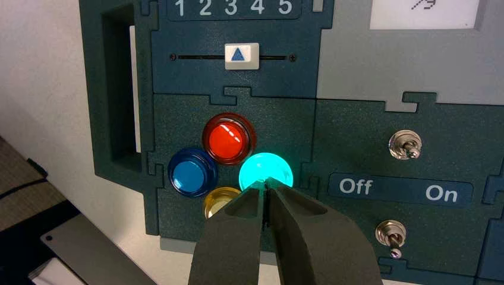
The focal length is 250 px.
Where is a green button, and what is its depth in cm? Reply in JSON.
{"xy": [265, 168], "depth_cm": 15.2}
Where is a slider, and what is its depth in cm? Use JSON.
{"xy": [242, 56], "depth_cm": 13.5}
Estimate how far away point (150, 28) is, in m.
0.153
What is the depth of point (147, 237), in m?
0.284
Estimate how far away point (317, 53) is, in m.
0.140
